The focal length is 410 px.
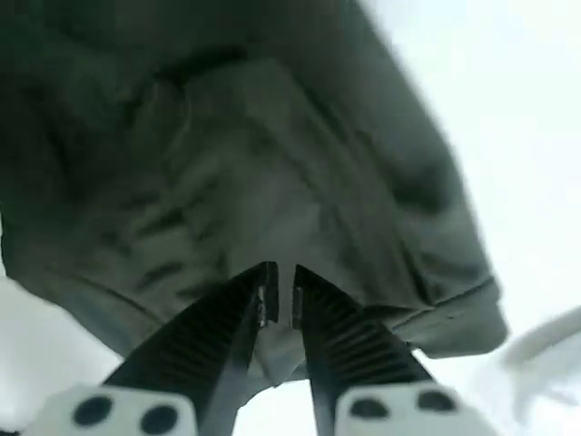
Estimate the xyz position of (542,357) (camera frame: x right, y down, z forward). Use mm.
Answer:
(112, 64, 190)

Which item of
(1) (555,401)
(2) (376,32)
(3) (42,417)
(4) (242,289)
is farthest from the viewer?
(1) (555,401)

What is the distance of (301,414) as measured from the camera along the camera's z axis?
21.8 cm

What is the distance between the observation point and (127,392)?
0.074 m

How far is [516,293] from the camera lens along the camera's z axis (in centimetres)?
18.8

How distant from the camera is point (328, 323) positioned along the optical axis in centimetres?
10.2

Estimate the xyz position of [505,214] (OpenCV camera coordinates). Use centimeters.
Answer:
(8.7, -0.1, 17.3)

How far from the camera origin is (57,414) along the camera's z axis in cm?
6.9

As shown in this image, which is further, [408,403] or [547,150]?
[547,150]

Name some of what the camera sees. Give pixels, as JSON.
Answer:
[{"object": "dark fabric", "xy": [227, 182]}]

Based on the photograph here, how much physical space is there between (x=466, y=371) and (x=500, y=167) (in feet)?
0.341

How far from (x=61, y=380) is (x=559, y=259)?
0.247 metres

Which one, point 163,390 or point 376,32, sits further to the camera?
point 376,32

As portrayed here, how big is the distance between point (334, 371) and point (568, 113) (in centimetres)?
14.0

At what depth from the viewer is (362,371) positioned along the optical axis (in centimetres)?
8.5

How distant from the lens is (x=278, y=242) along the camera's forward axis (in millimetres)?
174

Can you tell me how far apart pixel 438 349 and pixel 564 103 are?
0.117 m

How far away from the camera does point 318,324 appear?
10.1 cm
